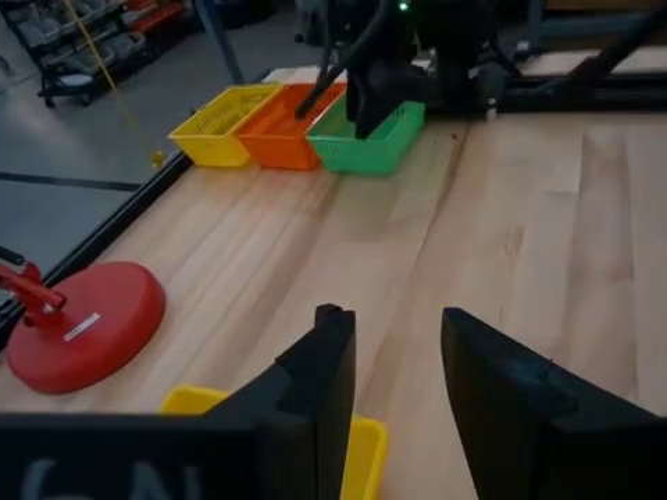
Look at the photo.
How long would a straight line from pixel x=581, y=261 to pixel x=82, y=161 be? I need it in mm. 3279 millimetres
Where in the image do you see a green basket, and how far from the camera (in mm)? x=364, y=136, 477 millimetres
